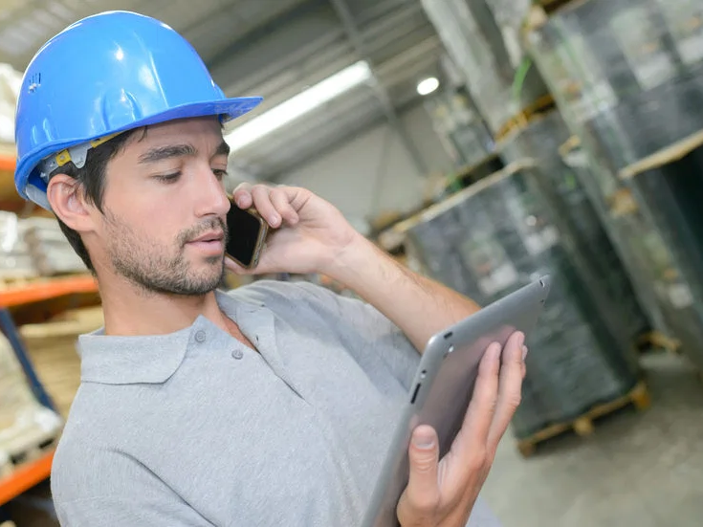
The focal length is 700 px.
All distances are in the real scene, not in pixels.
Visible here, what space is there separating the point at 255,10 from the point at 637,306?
5156mm

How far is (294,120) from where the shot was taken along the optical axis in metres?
12.7

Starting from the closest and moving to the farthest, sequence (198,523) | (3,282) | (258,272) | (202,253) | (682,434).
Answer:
(198,523) → (202,253) → (258,272) → (3,282) → (682,434)

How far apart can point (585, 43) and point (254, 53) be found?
217 inches

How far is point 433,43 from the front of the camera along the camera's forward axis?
42.9ft

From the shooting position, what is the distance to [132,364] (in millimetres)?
1296

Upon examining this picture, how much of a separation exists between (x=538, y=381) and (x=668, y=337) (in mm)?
1300

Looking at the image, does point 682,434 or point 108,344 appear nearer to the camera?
point 108,344

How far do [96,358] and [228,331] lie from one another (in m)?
0.29

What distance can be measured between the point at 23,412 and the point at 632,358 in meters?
3.77

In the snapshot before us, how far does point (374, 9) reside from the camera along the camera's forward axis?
9.40 meters

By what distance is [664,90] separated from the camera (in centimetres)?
358

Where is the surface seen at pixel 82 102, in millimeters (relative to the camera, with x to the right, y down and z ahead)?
(-532, -318, 1374)

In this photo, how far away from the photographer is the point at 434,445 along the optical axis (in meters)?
1.02

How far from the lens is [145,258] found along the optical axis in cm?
138

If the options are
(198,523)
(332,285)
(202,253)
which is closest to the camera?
(198,523)

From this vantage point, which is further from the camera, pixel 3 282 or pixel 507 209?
pixel 507 209

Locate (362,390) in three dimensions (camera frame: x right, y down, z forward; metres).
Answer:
(0.02, 0.26, 1.45)

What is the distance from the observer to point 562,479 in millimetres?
4300

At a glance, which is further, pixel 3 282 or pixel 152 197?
pixel 3 282

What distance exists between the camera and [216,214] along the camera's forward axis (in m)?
1.40

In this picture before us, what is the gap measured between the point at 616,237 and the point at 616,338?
66 centimetres

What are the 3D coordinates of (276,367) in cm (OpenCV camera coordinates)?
(-15, 20, 137)
